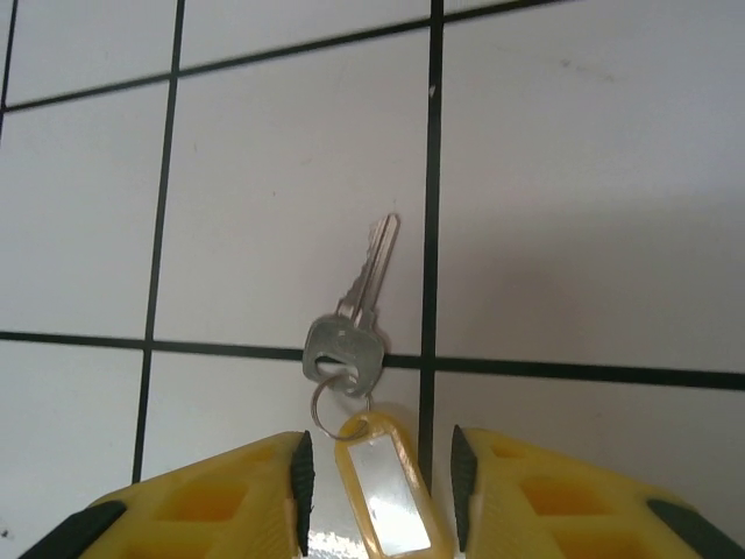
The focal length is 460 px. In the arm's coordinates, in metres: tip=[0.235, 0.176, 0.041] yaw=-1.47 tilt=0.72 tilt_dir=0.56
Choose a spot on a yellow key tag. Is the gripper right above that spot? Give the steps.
Yellow key tag: pixel (399, 523)
Going straight down, the gripper lands at: (425, 431)
Gap right in the picture ≈ -0.008 m
Gap up in the picture ≈ -0.024 m
Picture right, in the arm's axes = (cos(yaw), sin(yaw)) = (cos(-1.47), sin(-1.47)) = (0.101, -0.995)
Picture up, in the arm's axes = (-sin(yaw), cos(yaw)) = (0.995, 0.101)
Move = gap right × picture right + gap up × picture up = -0.008 × (0.101, -0.995) + (-0.024) × (0.995, 0.101) = (-0.025, 0.006) m
Target = tip + move = (0.235, 0.176) + (-0.025, 0.006) = (0.210, 0.182) m
Distance to move = √((-0.025)² + 0.006²) = 0.026 m
Lined up (within 0.02 m)? 0.026 ≥ 0.02, so no
